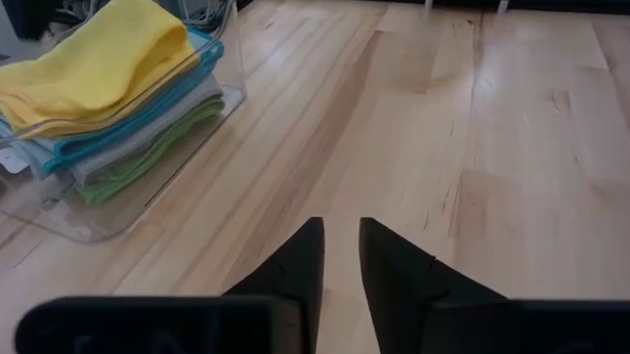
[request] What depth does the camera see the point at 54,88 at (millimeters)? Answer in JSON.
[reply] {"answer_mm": 247}
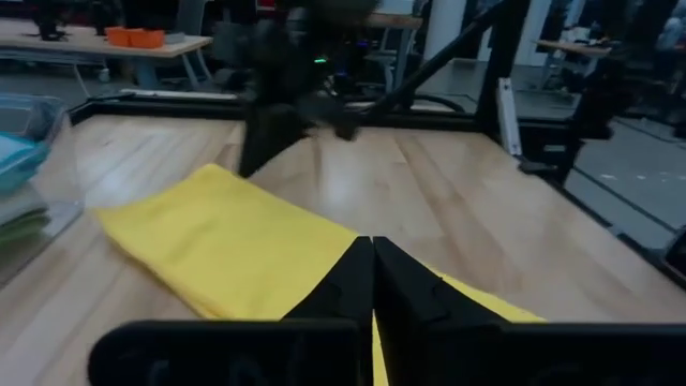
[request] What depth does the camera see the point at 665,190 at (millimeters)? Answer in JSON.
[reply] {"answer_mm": 2431}
